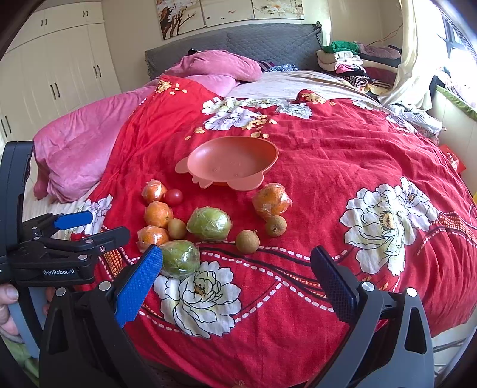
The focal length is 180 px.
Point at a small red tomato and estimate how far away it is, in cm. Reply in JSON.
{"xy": [173, 197], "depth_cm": 26.0}
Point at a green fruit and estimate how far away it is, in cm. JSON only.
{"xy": [211, 224], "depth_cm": 19.9}
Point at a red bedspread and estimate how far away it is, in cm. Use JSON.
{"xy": [375, 193], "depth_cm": 19.5}
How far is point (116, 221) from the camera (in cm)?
24.6
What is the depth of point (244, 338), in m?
0.133
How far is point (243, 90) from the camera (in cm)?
82.0
